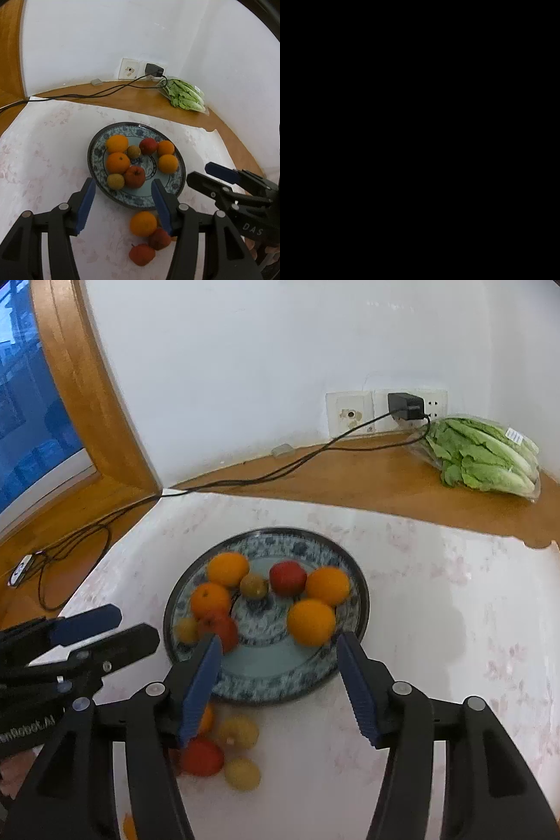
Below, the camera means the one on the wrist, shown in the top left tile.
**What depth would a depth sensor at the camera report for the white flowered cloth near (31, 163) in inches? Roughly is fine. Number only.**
6

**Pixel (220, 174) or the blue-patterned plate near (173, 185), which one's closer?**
pixel (220, 174)

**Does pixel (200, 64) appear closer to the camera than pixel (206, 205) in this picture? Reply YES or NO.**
NO.

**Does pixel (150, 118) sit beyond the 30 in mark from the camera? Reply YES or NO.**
NO.

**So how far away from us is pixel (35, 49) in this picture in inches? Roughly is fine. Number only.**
8

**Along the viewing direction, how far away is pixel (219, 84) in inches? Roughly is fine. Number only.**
22

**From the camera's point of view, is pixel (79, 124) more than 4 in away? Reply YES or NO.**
YES.

